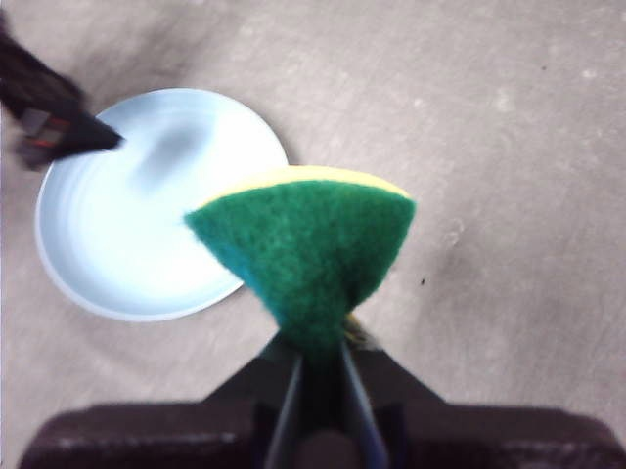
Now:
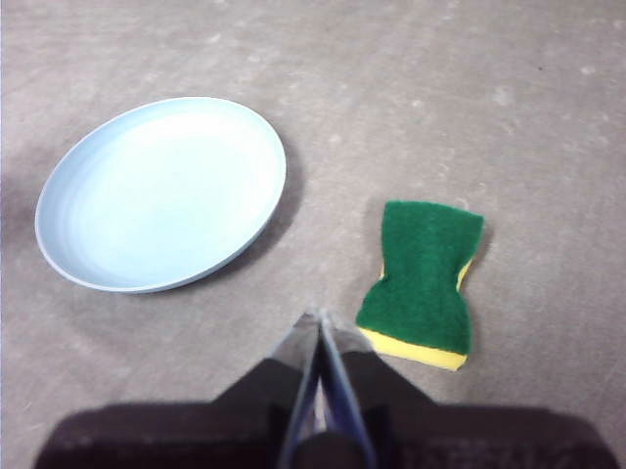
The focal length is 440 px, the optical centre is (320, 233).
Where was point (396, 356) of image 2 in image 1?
hidden
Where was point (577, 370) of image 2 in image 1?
[546, 392]
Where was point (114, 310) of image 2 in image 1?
[129, 327]
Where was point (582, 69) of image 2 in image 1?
[584, 73]
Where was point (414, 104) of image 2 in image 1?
[416, 103]
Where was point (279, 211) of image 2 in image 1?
hidden
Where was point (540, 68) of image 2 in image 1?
[544, 68]
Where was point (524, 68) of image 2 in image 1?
[528, 67]
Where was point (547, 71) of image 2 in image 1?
[550, 72]
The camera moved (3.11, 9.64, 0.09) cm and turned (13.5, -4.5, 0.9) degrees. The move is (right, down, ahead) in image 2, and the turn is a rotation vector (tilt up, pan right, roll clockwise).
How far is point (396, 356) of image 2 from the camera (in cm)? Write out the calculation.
Same point in image 1: hidden, so can't triangulate
Depth ≈ 27.8 cm
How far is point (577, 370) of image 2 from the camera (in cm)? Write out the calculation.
Same point in image 1: (546, 392)
Lens distortion: small
Without the rotation = (546, 392) rotated by (-13.5, 4.5, -0.9) degrees = (629, 530)
Parallax in y = 530 - 370 = 160 px
Pixels from centre = 530 - 233 = 297 px
Depth = (focal length · move down - pixels from centre · move ahead) / parallax = (440 · 9.64 - 297 · 0.09) / 160 = (4241.6 - 26.73) / 160 = 4214.87 / 160 = 26.3 cm
